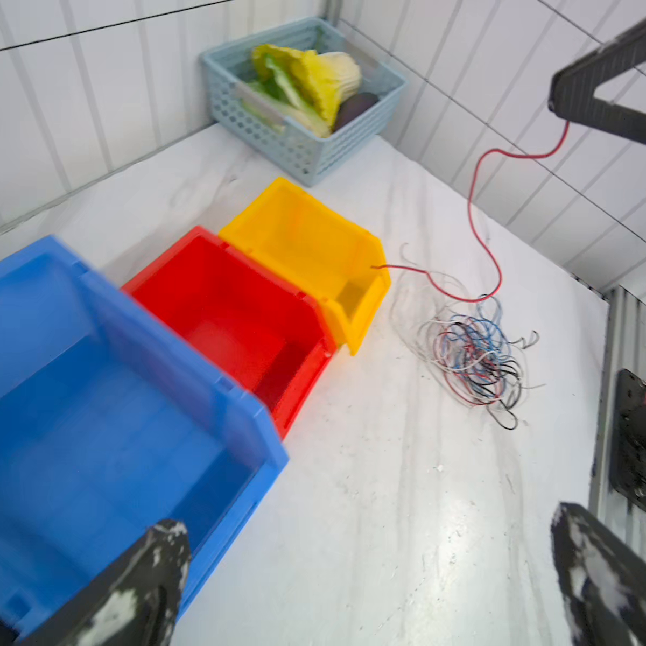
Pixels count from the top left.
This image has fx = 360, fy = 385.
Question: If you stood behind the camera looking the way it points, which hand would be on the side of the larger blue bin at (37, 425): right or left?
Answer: Left

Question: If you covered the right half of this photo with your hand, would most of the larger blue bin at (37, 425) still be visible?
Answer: Yes

